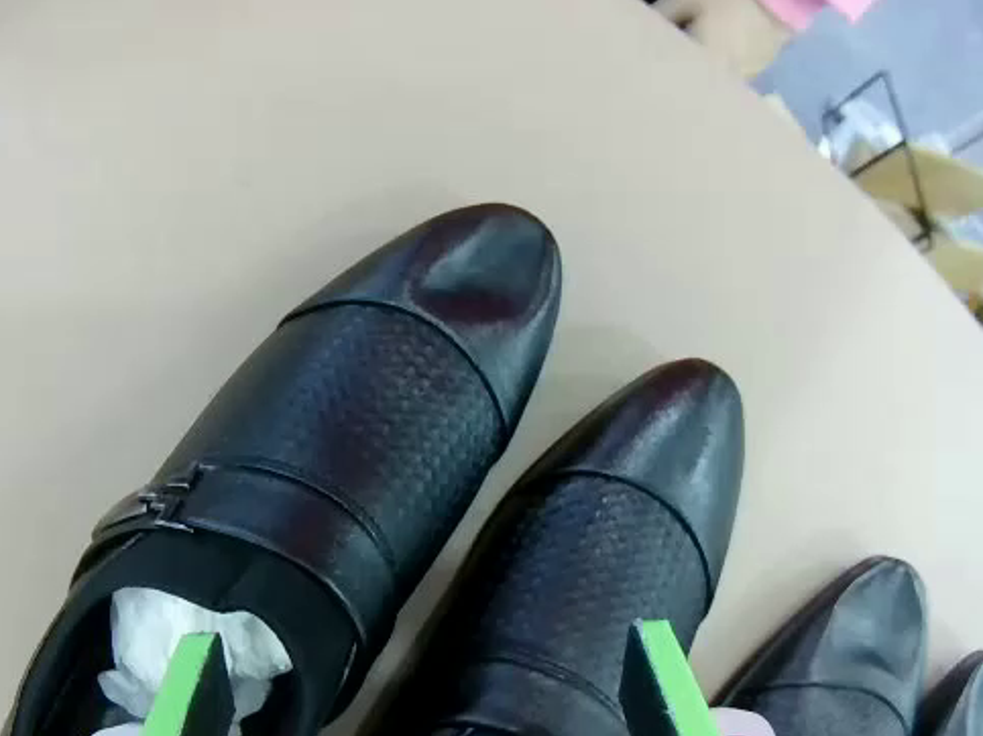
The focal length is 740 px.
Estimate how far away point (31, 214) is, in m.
0.26
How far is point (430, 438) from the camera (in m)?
0.21
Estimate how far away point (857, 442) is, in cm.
30.0
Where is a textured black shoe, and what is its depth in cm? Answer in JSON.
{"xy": [314, 491], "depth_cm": 18.7}
